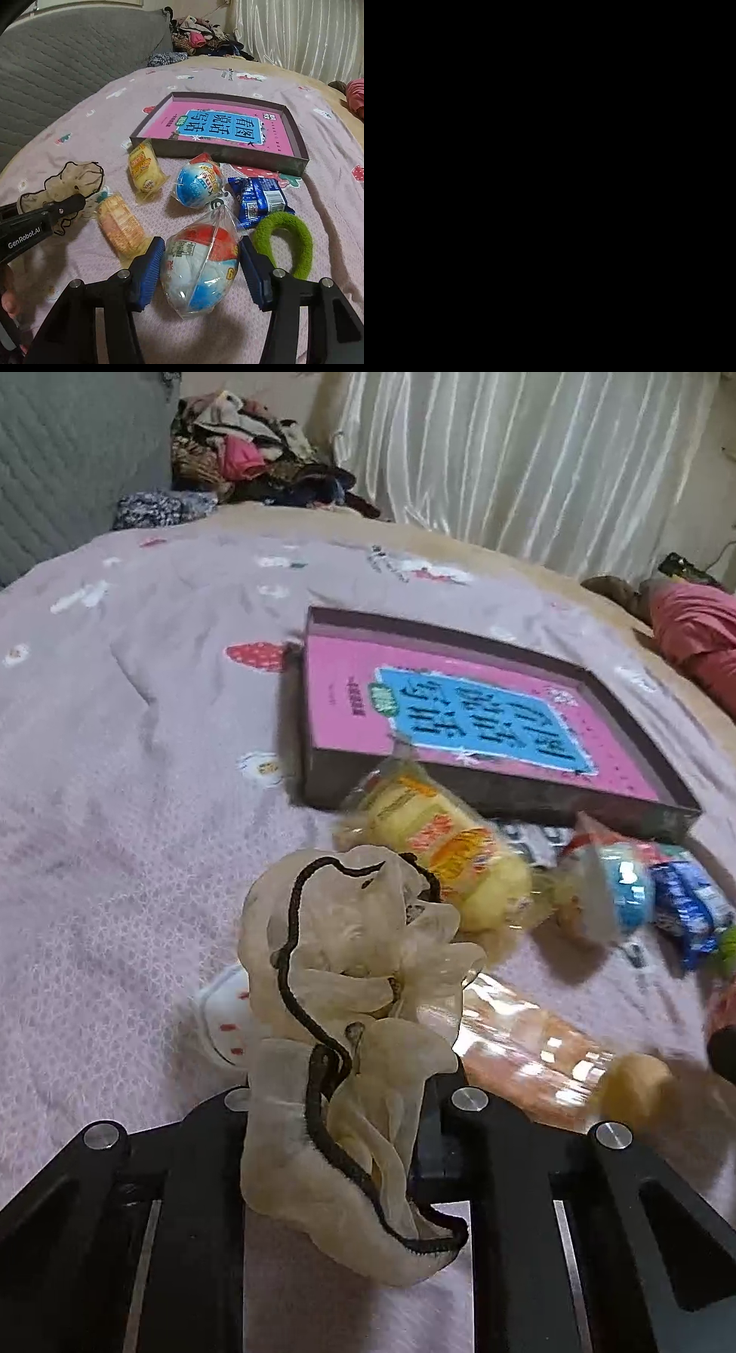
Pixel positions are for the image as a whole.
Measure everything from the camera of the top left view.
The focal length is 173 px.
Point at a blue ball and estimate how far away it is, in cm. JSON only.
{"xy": [198, 185], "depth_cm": 17.8}
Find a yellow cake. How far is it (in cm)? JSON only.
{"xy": [145, 171], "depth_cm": 21.1}
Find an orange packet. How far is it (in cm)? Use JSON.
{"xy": [119, 224], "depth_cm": 16.7}
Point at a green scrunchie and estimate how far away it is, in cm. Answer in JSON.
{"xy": [290, 244], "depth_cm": 16.8}
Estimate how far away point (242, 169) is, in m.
0.26
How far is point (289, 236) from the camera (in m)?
0.17
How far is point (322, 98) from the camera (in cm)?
54.6
